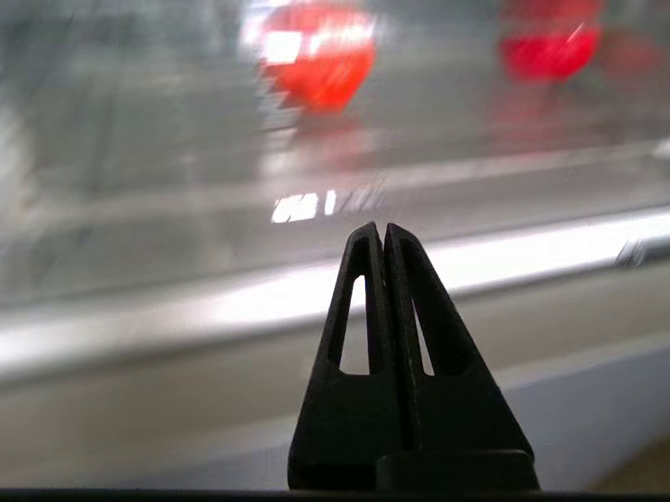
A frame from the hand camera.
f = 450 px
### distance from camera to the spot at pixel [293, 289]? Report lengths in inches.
roughly 10.0 inches

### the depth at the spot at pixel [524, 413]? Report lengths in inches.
roughly 11.5 inches

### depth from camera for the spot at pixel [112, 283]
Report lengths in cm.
roughly 23.4 centimeters

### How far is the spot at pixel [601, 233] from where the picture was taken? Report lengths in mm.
roughly 283 millimeters

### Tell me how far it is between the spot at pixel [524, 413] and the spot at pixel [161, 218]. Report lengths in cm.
roughly 25.4 centimeters

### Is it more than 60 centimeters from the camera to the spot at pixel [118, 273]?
no

